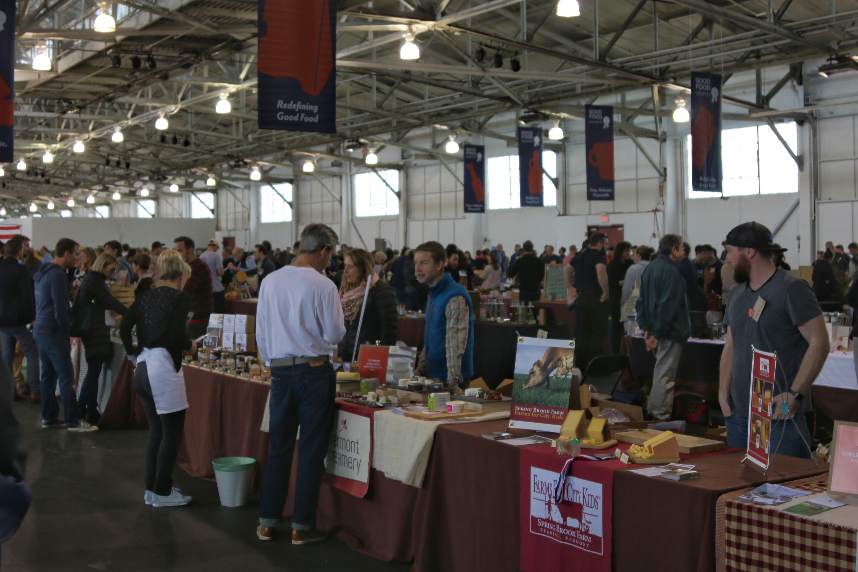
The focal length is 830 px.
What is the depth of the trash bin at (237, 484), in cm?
482.8
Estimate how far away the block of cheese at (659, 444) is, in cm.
296.3
